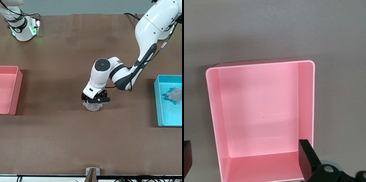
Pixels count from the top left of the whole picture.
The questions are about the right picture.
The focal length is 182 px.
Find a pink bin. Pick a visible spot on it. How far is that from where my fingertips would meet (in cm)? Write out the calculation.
Where the fingertips would meet: at (245, 142), depth ≈ 16.4 cm
Pink bin: at (212, 103), depth ≈ 42.1 cm
Forward = object depth - fingertip depth = 42.1 - 16.4 = 25.7 cm
Right of the fingertips ≈ -9.3 cm
Down from the fingertips ≈ 0.4 cm
Straight-line distance = sqrt(forward^2 + right^2 + down^2) = sqrt(25.7^2 + (-9.3)^2 + 0.4^2) = 27.3 cm
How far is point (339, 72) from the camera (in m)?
0.513
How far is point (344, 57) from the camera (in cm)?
50.3
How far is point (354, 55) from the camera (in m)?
0.503
